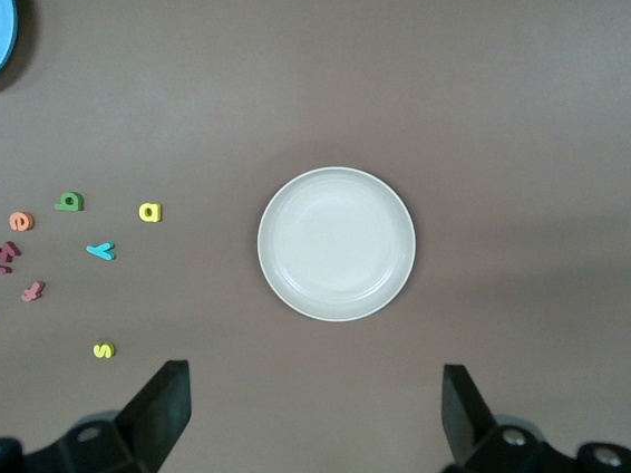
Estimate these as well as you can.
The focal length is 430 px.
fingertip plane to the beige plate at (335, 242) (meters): 0.40
